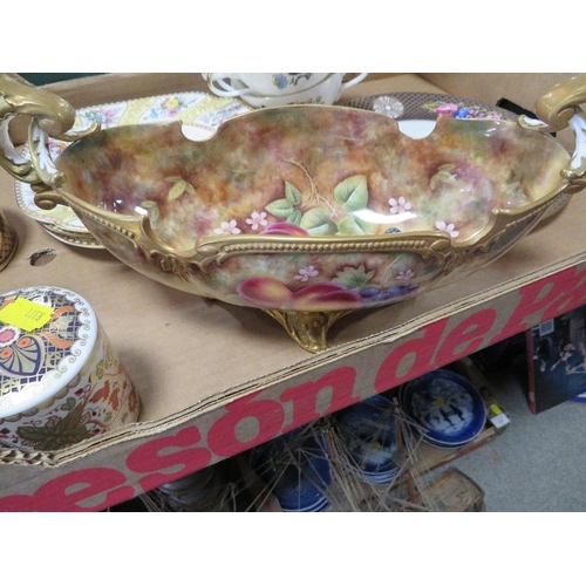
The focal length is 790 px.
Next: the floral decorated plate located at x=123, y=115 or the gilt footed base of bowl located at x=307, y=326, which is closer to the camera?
The gilt footed base of bowl sits closer.
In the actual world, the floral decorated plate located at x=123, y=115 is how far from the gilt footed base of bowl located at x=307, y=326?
Estimated: 31.1 cm.
